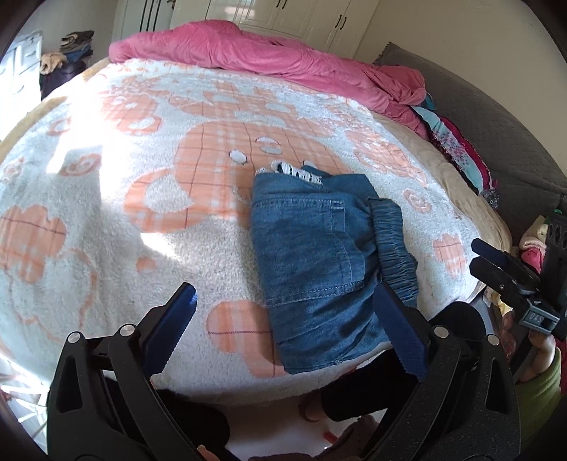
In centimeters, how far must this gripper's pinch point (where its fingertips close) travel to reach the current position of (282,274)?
3.8

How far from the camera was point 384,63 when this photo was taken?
5.024ft

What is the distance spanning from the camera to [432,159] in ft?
2.311

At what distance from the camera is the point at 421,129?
967mm

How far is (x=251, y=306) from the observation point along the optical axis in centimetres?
17.3

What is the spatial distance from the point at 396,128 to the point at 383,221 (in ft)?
2.700

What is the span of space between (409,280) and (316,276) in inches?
3.35

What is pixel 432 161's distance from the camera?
68.1 cm

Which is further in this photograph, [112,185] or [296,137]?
[296,137]

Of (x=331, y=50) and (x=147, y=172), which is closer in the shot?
(x=147, y=172)

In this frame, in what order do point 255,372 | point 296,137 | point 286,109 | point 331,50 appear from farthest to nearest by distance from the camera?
point 331,50, point 286,109, point 296,137, point 255,372

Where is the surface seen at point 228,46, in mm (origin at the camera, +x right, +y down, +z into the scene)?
(-199, -656, 579)

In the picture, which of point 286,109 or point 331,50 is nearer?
point 286,109

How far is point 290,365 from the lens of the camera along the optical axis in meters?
0.139

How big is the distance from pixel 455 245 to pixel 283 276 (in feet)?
1.213

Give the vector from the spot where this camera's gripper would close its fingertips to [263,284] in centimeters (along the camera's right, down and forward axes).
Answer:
(-1.6, 1.2, 4.3)

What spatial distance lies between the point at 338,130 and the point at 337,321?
454 mm

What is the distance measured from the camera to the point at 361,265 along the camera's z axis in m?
0.165

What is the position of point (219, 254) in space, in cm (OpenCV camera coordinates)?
(-5.7, 2.4, 18.9)

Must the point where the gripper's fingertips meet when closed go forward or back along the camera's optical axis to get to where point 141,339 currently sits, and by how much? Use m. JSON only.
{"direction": "back", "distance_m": 0.072}

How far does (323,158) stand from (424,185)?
314 mm

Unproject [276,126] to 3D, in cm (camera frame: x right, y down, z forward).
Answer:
(-1.2, -19.3, 38.9)

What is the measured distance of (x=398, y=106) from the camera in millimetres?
933

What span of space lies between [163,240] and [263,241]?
0.301 feet

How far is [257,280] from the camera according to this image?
187 mm

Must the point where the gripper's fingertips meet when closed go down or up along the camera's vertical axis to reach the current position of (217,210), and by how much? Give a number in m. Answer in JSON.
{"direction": "up", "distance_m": 0.052}

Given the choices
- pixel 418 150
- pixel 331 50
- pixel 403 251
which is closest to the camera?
pixel 403 251
